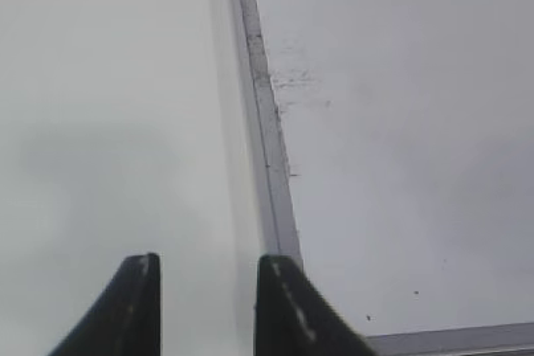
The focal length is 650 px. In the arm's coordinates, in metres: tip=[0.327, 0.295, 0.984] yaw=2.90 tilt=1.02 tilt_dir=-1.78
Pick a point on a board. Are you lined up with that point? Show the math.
Board: pixel (435, 101)
Going straight down, the gripper lands: below the picture
Offset right in the picture ~ 0.129 m
Offset up in the picture ~ 0.210 m
Picture right, in the arm's axes = (cos(yaw), sin(yaw)) = (cos(2.90), sin(2.90)) = (-0.971, 0.239)
Picture up, in the arm's axes = (-sin(yaw), cos(yaw)) = (-0.239, -0.971)
Move = offset right * picture right + offset up * picture up = 0.129 * (-0.971, 0.239) + 0.210 * (-0.239, -0.971) = (-0.175, -0.173) m
New position = tip + move = (0.327, 0.295) + (-0.175, -0.173) = (0.152, 0.122) m
Length of the move = sqrt((-0.175)**2 + (-0.173)**2) = 0.246 m
Lined up (within 0.02 m)? 0.246 >= 0.02, so no
